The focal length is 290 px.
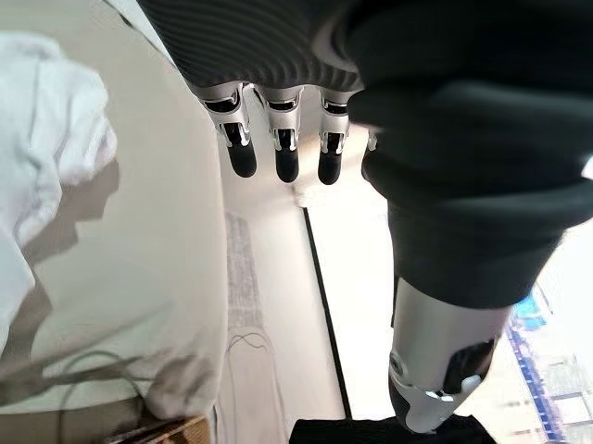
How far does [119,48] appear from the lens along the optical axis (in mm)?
389

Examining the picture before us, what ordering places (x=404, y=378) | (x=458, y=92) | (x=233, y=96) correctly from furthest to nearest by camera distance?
(x=233, y=96) > (x=404, y=378) > (x=458, y=92)

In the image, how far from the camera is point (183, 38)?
7.6cm

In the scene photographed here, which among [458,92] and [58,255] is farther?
[58,255]

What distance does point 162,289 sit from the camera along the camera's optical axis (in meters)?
0.42

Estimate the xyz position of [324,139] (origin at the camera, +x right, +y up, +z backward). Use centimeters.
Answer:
(1.3, 5.9, -17.0)

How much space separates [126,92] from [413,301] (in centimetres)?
45.9

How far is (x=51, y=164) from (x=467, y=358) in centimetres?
35.0

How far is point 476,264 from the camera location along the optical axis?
61 mm

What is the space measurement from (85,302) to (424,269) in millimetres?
387

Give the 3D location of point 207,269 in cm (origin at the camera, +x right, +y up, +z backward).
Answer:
(-17.2, -5.5, -51.8)

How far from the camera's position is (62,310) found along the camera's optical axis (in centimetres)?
31.3

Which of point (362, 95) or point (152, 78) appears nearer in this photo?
point (362, 95)

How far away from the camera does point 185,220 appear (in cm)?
47.4

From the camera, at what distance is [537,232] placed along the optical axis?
2.15 inches

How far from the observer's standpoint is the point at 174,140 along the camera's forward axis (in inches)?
18.75

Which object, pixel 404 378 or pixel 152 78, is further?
pixel 152 78

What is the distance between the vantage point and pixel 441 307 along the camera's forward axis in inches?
2.73

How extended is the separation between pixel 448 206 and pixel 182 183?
49.0 centimetres

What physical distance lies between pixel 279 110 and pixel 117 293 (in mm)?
328

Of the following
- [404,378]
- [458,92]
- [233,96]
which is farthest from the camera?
[233,96]

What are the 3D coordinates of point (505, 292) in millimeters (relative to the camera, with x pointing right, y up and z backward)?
(44, -12, -64)

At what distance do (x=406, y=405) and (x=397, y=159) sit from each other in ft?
0.24
